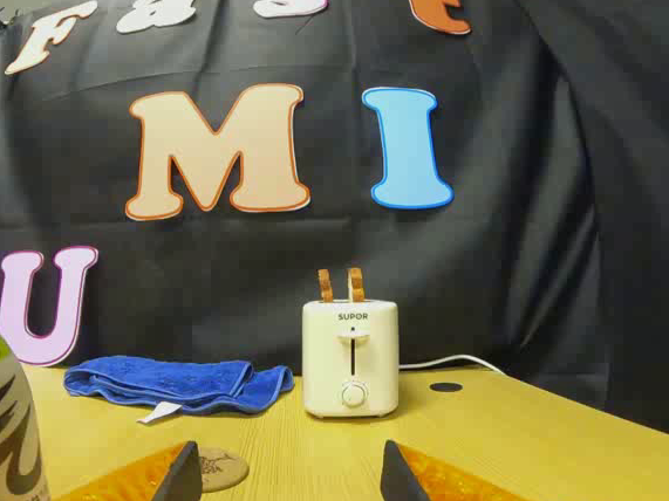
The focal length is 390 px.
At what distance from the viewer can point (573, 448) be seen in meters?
0.29

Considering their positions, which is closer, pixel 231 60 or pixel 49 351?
pixel 49 351

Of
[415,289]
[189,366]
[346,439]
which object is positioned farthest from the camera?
[415,289]

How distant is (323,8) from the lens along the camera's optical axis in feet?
2.73

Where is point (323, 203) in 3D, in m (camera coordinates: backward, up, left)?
(-0.763, 0.111, 0.020)

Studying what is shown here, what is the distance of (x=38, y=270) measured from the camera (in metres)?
0.66

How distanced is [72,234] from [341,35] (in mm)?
847

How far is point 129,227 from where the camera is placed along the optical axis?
71.1 centimetres

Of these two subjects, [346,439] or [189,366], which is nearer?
[346,439]

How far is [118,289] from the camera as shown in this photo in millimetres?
694

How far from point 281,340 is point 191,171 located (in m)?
0.45

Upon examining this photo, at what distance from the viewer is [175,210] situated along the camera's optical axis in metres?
0.73

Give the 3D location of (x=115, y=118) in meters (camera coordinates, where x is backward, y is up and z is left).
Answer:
(-0.713, 0.363, 0.492)

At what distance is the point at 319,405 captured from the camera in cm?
45.8

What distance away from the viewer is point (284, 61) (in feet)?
2.61

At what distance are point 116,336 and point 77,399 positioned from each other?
0.824ft

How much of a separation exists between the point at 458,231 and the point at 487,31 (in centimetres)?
71.0

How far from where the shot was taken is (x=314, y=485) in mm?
281

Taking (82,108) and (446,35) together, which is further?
(446,35)

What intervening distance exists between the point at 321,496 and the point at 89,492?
0.25 m

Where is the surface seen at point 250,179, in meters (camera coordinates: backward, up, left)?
(-0.753, 0.170, 0.172)

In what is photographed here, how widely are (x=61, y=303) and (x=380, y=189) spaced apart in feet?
2.47

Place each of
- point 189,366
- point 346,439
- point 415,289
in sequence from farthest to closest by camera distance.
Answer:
point 415,289, point 189,366, point 346,439
